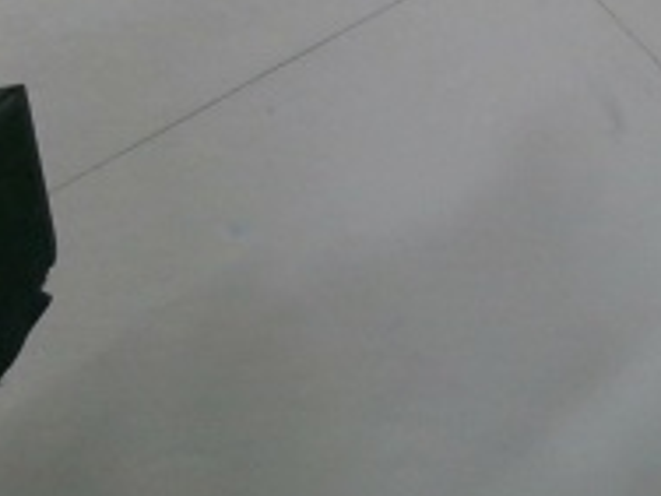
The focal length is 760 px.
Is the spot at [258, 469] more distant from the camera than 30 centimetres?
No.
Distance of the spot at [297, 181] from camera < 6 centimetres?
No.
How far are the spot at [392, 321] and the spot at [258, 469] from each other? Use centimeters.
3.2
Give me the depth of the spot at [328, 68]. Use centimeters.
14.8
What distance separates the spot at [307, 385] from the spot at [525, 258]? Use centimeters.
4.5
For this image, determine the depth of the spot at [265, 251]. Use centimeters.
13.3
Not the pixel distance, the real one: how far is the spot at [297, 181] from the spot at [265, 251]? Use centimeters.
1.5
